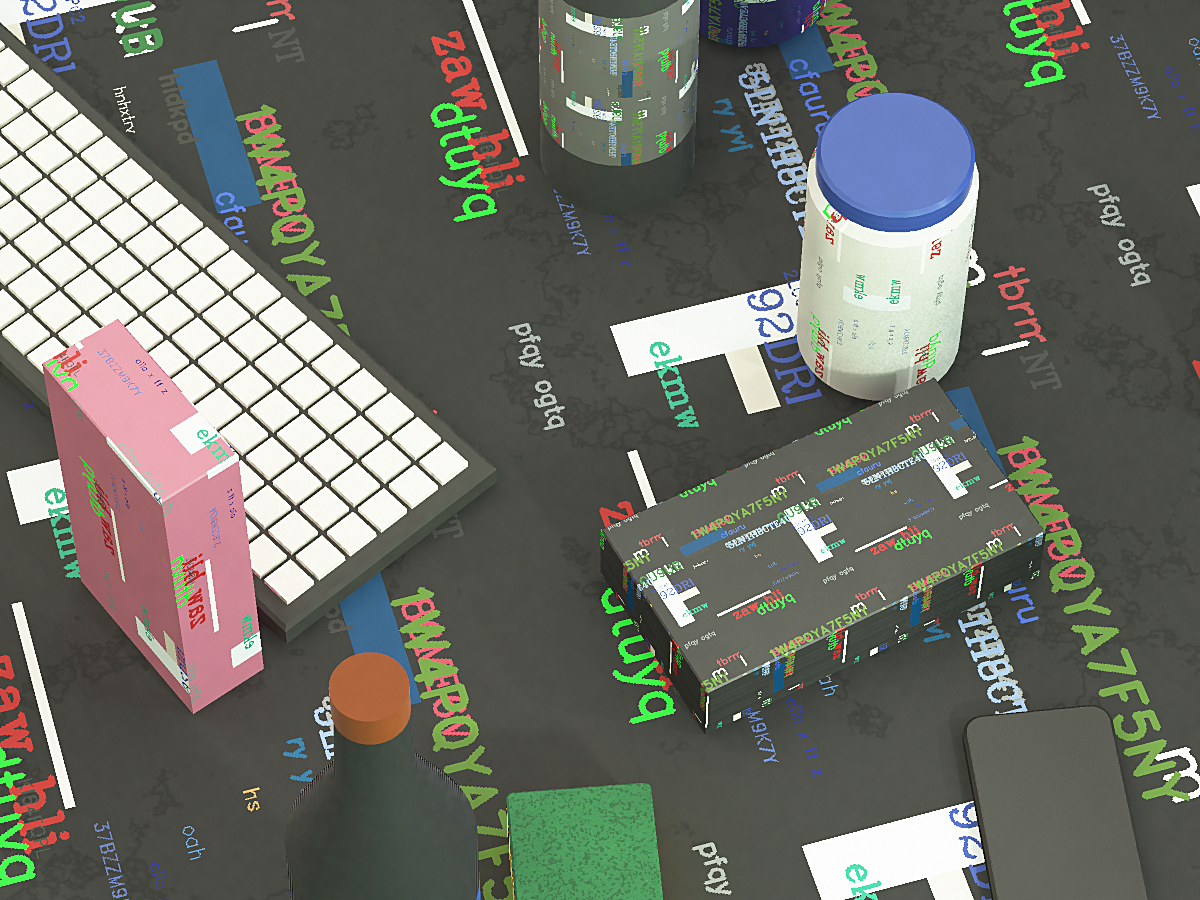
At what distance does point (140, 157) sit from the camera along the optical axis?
2.099 meters

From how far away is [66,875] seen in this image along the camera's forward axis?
189.3cm

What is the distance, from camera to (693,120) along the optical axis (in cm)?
207.8

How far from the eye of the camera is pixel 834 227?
1936 mm

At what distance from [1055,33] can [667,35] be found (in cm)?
26.0

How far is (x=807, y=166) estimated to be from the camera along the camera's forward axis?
6.938ft

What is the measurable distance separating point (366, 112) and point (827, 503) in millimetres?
339

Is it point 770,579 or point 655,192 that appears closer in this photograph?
point 770,579

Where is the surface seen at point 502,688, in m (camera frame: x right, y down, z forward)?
(-0.044, 0.108, 1.948)

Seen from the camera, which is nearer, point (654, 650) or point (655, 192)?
point (654, 650)

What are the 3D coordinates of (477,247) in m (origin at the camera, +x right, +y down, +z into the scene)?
(-0.059, -0.098, 2.086)

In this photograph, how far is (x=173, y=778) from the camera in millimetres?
1921

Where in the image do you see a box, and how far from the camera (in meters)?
(155,514), 1.812 meters

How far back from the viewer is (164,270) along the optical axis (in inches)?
80.98

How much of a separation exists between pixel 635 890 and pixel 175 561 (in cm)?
24.3

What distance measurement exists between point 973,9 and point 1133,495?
30.0 cm

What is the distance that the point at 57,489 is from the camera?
6.585 feet
